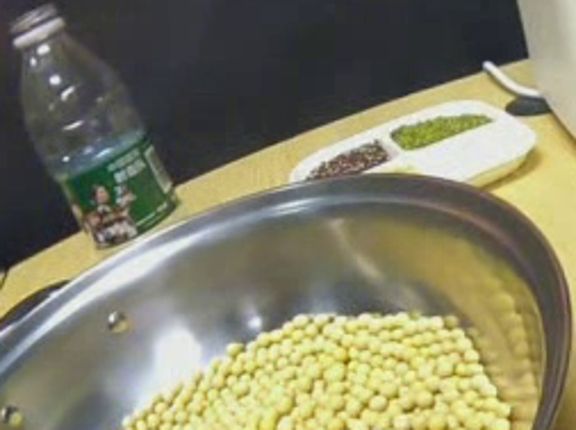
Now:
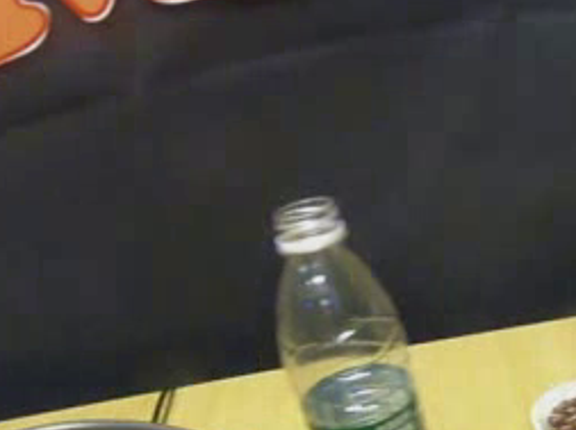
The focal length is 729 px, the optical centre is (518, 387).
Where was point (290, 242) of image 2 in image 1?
[18, 38]
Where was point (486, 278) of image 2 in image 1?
[269, 115]
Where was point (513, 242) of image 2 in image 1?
[286, 77]
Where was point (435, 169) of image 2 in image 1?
[202, 26]
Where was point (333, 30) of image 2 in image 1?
out of view
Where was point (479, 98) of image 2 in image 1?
out of view
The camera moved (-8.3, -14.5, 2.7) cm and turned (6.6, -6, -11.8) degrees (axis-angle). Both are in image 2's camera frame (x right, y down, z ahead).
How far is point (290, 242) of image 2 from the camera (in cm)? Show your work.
In image 1: (18, 38)
Lens distortion: too large to triangulate
Estimated depth ≈ 28.7 cm
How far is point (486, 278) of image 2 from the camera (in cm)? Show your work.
In image 1: (269, 115)
Lens distortion: too large to triangulate
Estimated depth ≈ 65.0 cm
